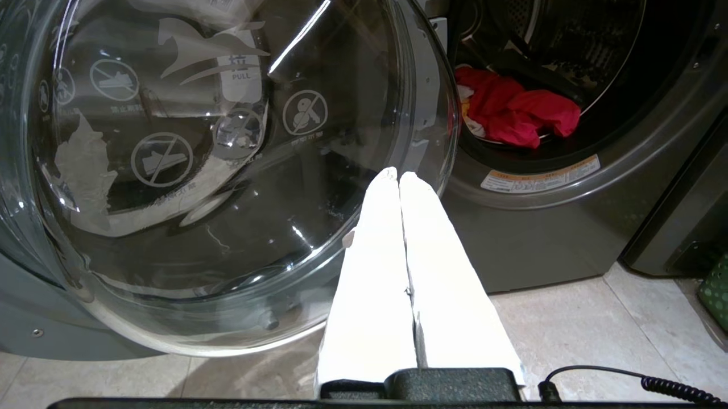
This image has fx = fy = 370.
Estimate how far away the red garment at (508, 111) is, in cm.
73.3
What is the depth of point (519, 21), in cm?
102.9
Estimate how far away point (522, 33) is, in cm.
105.1
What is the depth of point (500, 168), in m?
0.691
